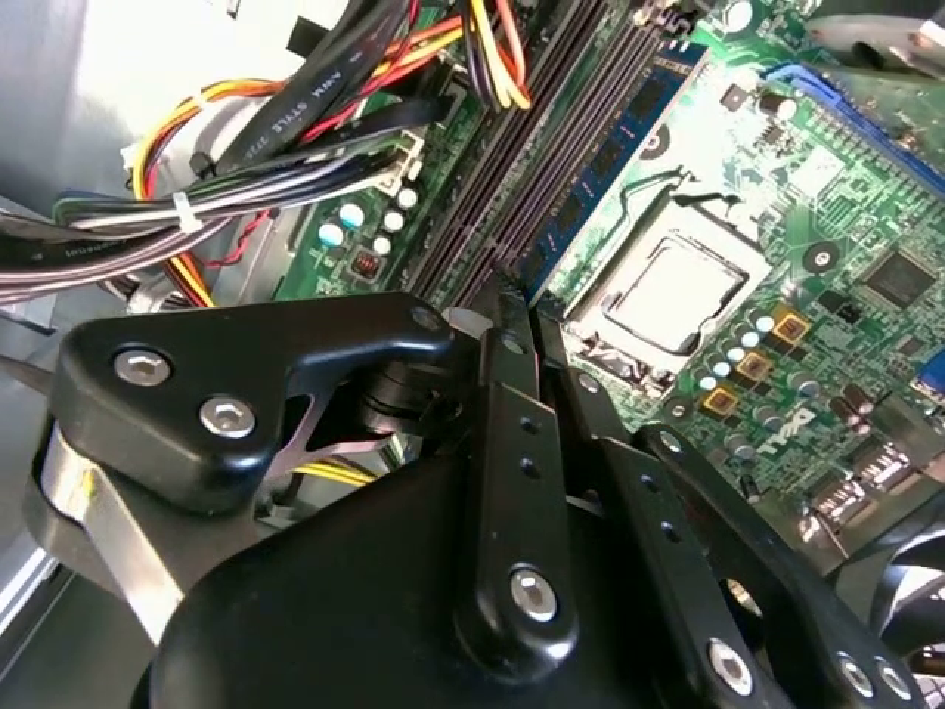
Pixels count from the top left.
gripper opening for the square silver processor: 0.054 m.
